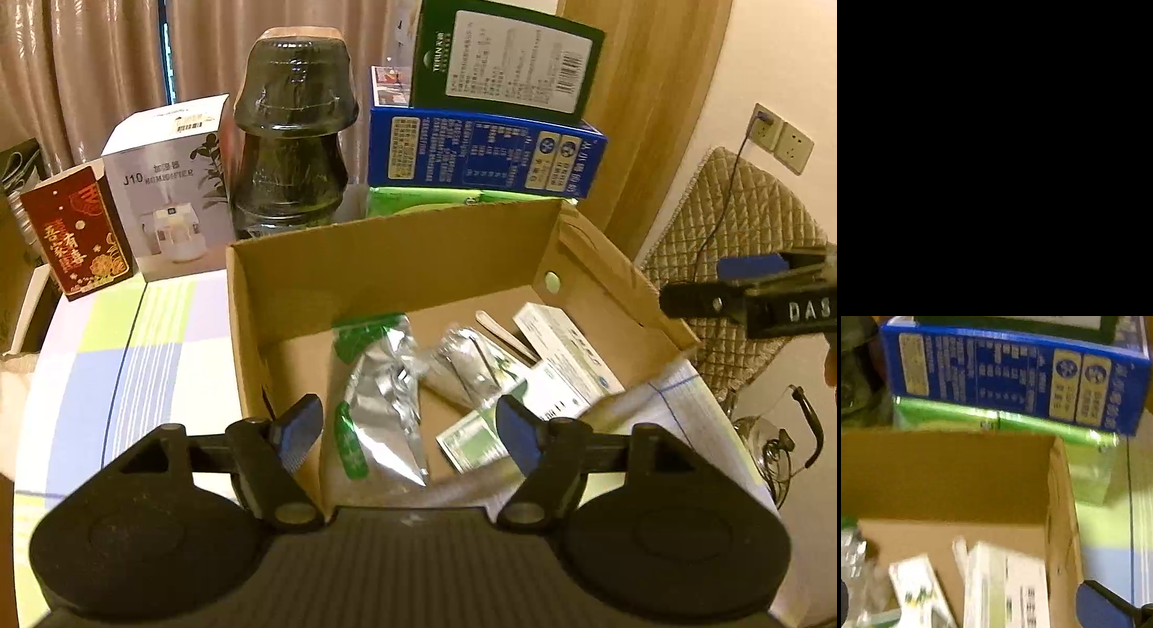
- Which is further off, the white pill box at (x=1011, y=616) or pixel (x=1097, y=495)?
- pixel (x=1097, y=495)
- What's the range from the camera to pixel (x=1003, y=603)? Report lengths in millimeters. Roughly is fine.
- 305 mm
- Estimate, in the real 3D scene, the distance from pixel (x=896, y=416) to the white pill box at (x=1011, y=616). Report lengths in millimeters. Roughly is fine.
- 266 mm
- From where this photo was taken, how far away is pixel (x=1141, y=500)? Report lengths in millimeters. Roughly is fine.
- 453 mm
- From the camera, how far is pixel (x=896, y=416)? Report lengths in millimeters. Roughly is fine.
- 446 mm
